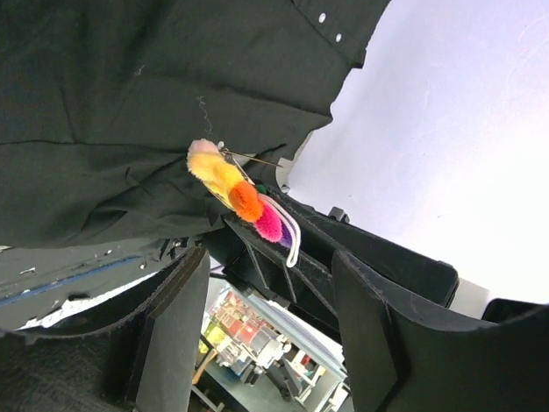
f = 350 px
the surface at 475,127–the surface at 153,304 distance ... 69.3 cm
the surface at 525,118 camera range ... 59.2 cm
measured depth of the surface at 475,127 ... 62.5 cm
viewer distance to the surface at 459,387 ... 5.2 cm
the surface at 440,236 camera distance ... 67.2 cm
